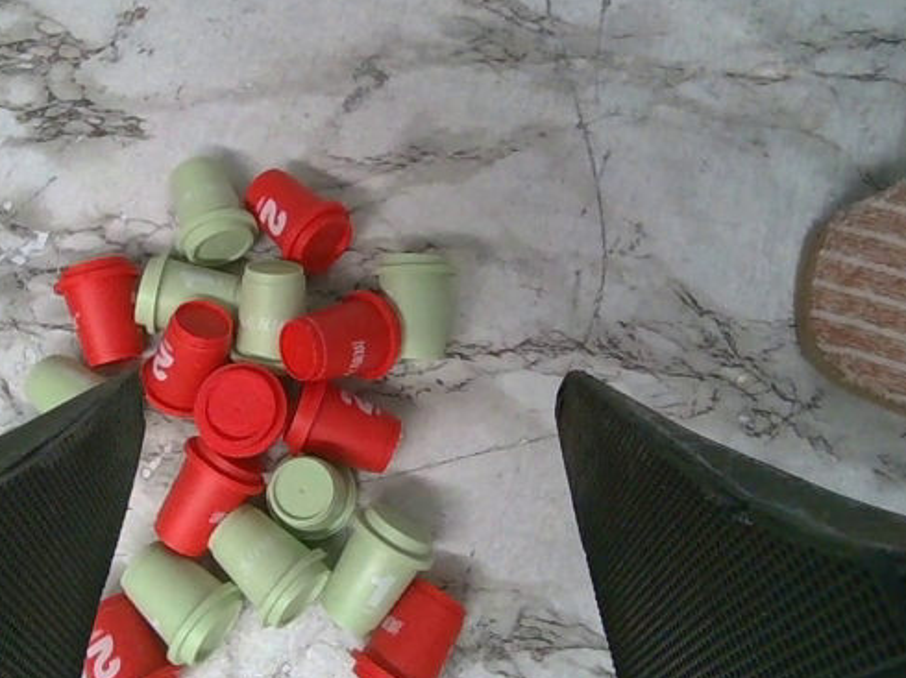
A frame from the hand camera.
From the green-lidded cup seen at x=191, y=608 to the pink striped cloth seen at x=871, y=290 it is 30 centimeters.
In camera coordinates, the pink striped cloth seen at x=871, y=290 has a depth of 30 centimeters.
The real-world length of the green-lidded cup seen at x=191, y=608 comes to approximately 5 centimeters.
